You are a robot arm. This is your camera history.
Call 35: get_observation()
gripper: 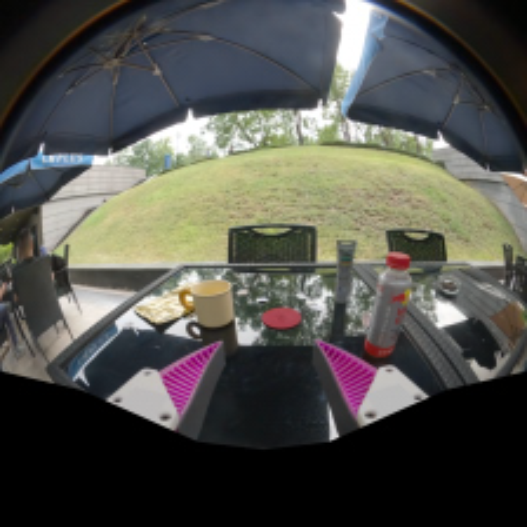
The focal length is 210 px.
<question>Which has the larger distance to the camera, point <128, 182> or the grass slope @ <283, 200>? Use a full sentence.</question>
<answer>From the camera's viewpoint, the farther of point <128, 182> and the grass slope @ <283, 200> is point <128, 182>.</answer>
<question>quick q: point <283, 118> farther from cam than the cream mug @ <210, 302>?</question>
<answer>yep</answer>
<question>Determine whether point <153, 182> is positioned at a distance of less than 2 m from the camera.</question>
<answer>nope</answer>
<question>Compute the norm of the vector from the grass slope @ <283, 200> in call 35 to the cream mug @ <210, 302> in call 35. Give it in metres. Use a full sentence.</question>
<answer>From the grass slope @ <283, 200> in call 35 to the cream mug @ <210, 302> in call 35 it is 3.42 m.</answer>
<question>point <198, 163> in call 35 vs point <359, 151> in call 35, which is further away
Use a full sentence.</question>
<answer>Of point <198, 163> in call 35 and point <359, 151> in call 35, the camera is farther from point <198, 163> in call 35.</answer>
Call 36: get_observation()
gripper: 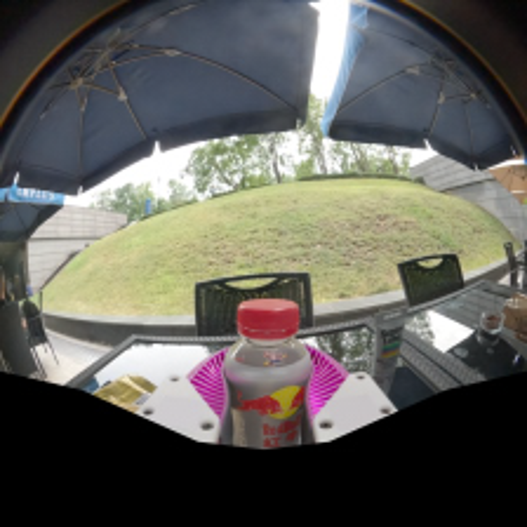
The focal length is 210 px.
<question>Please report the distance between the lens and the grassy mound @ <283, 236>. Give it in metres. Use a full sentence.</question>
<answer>Seen from the camera, the grassy mound @ <283, 236> lies at a depth of 3.49 m.</answer>
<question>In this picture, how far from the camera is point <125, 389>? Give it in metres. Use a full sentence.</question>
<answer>Measured from the camera, point <125, 389> is 0.28 m away.</answer>
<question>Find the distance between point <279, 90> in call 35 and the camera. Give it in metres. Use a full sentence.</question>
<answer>Along the camera's viewing axis, point <279, 90> in call 35 is 1.31 m out.</answer>
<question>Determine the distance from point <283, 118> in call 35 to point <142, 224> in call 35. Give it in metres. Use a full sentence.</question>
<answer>The segment joining point <283, 118> in call 35 and point <142, 224> in call 35 has a length of 4.01 m.</answer>
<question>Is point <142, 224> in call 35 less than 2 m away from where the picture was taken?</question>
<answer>nope</answer>
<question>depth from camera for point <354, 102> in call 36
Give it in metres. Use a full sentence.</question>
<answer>Point <354, 102> in call 36 sits 1.17 m from the camera.</answer>
